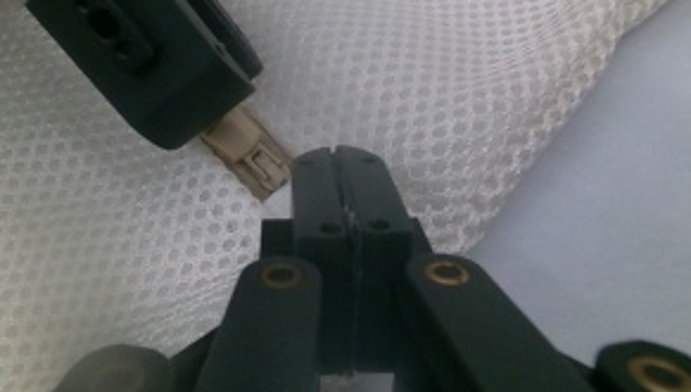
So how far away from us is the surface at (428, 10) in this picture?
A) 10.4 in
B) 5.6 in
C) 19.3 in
B
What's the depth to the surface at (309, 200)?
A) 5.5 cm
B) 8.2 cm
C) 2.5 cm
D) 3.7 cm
B
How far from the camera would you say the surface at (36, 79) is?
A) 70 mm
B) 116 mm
B
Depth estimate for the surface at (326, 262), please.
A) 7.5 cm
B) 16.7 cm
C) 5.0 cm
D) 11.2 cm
A
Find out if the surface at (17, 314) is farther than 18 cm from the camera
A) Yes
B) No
B
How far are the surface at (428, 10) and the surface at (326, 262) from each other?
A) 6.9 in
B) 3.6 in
B
